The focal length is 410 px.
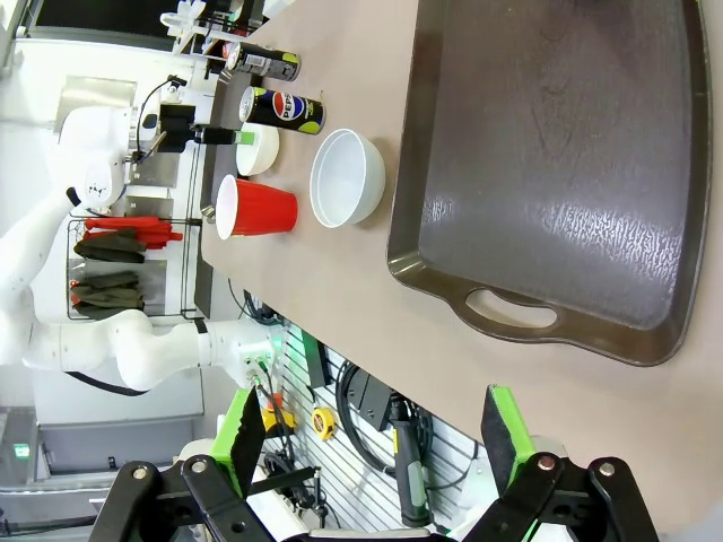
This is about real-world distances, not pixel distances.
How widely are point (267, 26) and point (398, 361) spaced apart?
0.749m

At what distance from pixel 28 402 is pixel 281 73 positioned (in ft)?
14.698

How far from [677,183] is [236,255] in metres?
0.799

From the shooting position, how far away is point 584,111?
0.855ft

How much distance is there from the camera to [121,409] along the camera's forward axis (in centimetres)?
372.9

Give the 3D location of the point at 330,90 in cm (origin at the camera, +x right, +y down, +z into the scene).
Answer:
(-5.3, -27.3, 54.7)

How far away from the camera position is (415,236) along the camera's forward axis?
409 mm

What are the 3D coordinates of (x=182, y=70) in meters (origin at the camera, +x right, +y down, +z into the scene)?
(-1.703, -1.935, 3.176)

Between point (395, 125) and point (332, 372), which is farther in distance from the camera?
point (332, 372)

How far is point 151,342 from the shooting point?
85.6cm

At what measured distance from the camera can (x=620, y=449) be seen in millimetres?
242

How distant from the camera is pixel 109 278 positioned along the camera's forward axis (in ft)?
10.781

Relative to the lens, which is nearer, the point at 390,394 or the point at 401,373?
the point at 401,373

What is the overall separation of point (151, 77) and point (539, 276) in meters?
3.900

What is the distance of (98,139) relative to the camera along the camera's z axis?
53.0 centimetres

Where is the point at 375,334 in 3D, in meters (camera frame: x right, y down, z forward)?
(0.010, 0.063, 0.471)

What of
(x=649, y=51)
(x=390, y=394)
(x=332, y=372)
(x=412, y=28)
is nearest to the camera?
(x=649, y=51)

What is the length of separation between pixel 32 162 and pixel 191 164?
1.565 m

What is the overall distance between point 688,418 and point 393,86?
43.7 centimetres

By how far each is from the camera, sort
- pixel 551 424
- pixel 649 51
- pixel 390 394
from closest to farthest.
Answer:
pixel 649 51
pixel 551 424
pixel 390 394

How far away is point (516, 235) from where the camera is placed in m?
0.318

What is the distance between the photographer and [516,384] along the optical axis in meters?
0.321

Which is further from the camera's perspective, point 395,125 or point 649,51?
point 395,125
